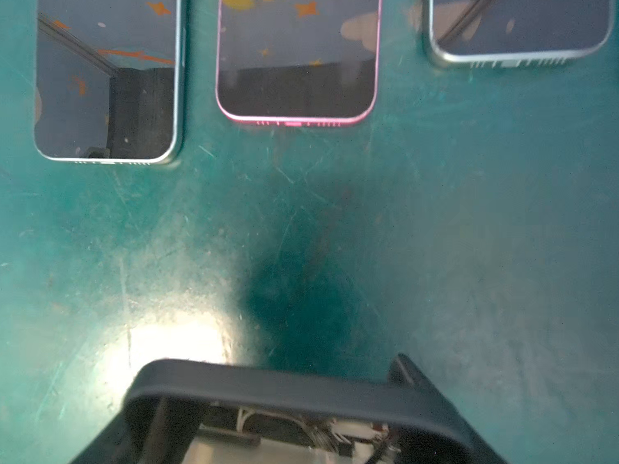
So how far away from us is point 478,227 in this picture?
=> 13.0 cm
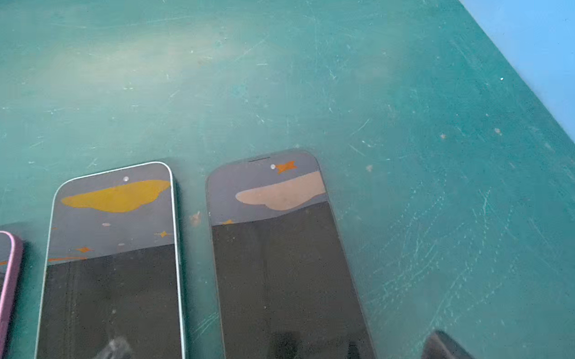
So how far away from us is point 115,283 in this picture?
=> 16.1 cm
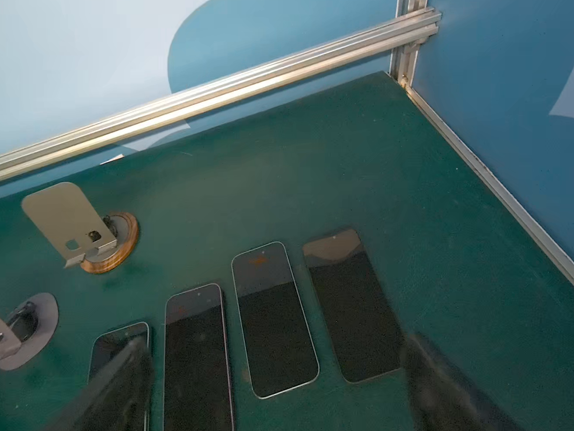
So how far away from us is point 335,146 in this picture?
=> 45.5 cm
